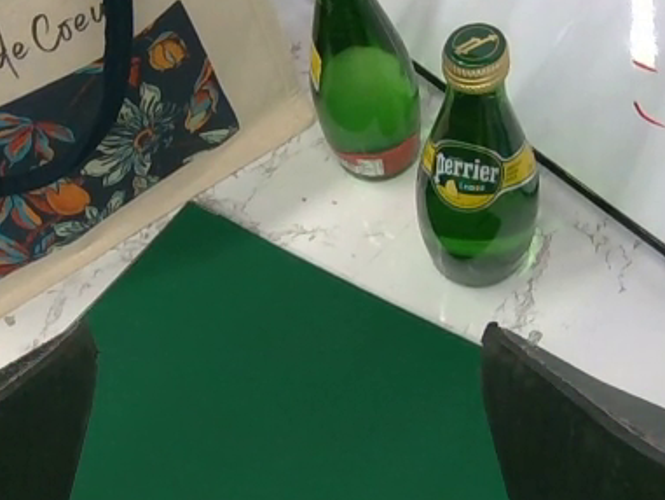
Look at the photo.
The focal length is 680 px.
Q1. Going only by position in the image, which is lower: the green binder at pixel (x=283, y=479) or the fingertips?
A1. the green binder at pixel (x=283, y=479)

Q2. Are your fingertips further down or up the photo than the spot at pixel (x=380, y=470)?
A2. up

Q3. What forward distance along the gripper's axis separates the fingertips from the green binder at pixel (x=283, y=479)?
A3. 6.5 cm

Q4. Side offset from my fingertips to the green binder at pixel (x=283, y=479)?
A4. 0.4 cm to the left

